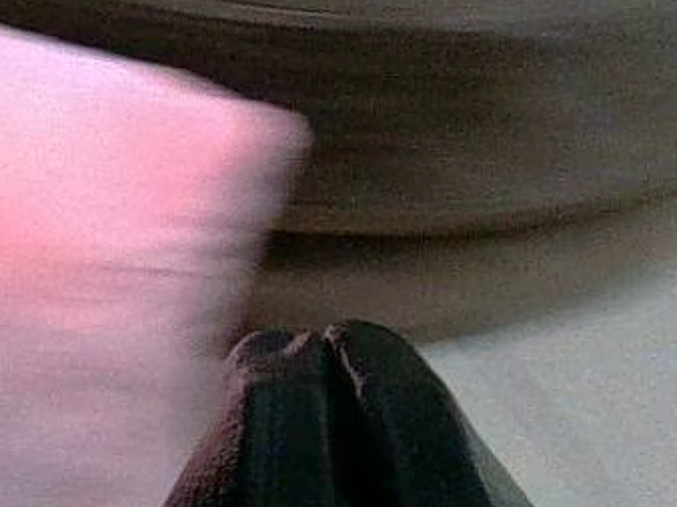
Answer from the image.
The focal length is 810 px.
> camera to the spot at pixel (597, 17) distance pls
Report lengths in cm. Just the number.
32.2
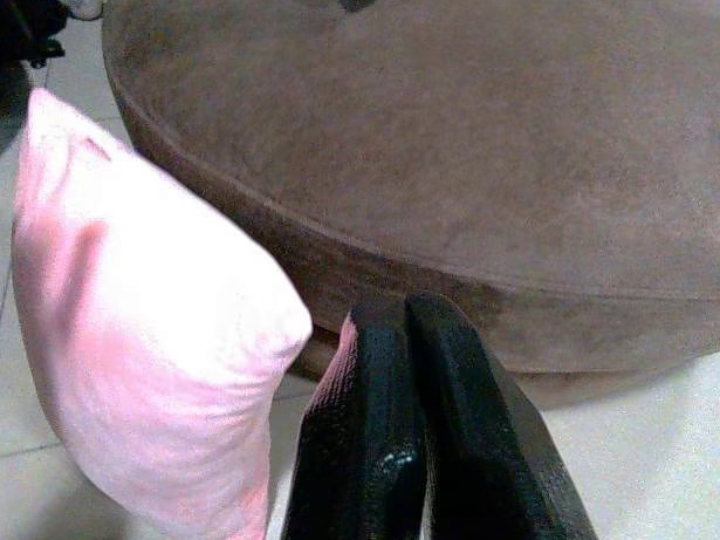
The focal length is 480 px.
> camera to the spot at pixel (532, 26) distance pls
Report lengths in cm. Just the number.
30.8
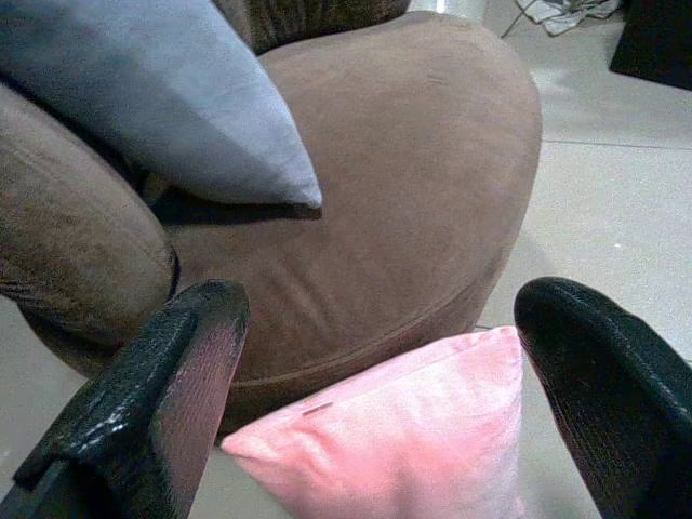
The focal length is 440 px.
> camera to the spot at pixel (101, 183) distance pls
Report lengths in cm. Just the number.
35.7
